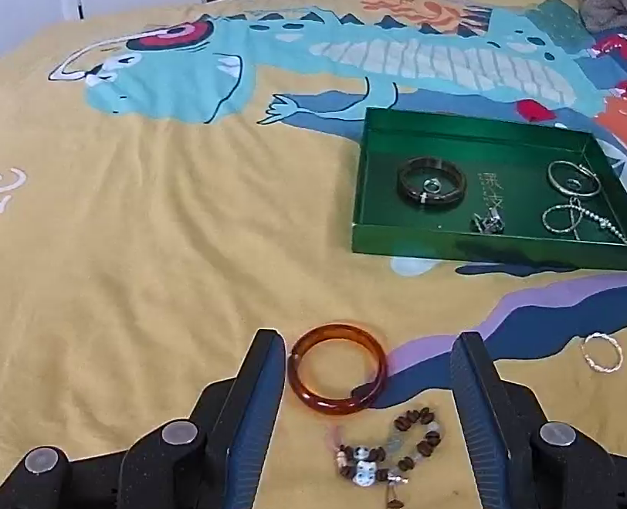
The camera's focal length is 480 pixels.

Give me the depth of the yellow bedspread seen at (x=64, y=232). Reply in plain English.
Somewhere near 467mm.
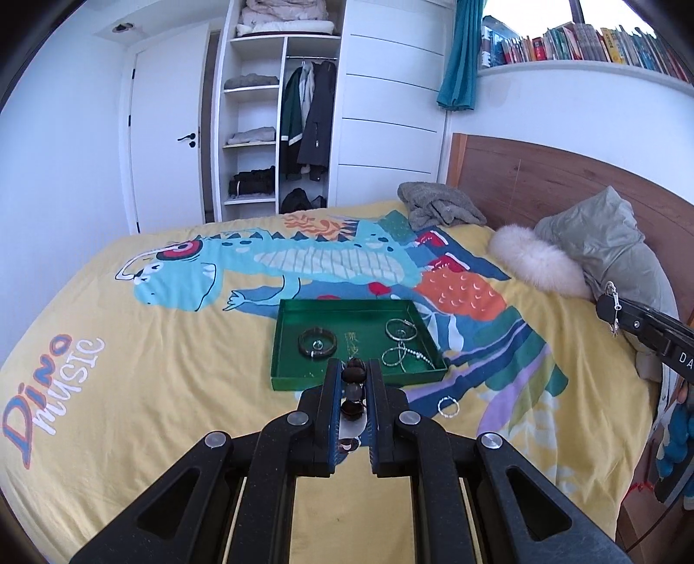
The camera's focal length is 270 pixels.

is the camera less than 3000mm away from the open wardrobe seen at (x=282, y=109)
yes
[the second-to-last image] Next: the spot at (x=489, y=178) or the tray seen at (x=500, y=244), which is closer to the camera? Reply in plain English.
Going with the tray seen at (x=500, y=244).
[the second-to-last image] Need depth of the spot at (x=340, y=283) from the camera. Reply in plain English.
I'd say 411mm.
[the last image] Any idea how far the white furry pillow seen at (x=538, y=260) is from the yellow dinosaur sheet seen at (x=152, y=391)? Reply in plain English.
That's roughly 888mm.
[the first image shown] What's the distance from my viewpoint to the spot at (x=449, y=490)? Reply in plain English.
About 280mm.
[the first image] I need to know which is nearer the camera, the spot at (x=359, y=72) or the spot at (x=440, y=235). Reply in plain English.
the spot at (x=440, y=235)
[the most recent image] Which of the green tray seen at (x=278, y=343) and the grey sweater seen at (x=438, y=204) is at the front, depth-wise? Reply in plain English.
Going with the green tray.
